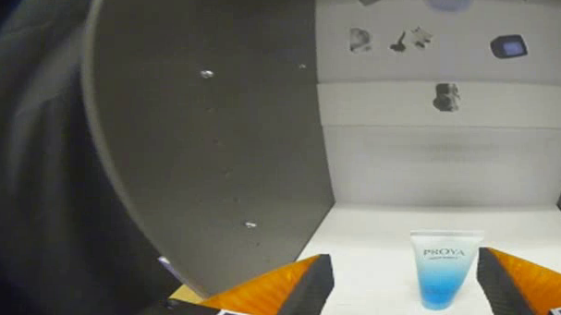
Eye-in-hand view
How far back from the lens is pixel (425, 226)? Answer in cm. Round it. 39cm
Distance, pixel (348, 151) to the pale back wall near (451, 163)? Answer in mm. 164mm
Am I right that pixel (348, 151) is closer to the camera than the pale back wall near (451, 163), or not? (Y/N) N
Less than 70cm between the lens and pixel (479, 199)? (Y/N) Y
